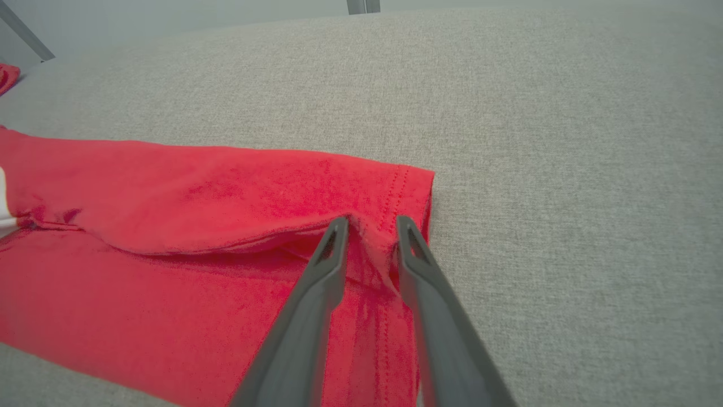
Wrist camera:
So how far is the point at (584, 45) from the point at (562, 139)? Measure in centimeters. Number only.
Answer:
13.1
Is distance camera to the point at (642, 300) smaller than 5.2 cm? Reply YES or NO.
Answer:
NO.
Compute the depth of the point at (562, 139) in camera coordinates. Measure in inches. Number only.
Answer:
7.0
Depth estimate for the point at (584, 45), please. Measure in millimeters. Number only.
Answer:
236
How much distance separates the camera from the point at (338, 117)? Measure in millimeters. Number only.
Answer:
211
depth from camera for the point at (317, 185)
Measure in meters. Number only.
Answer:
0.150
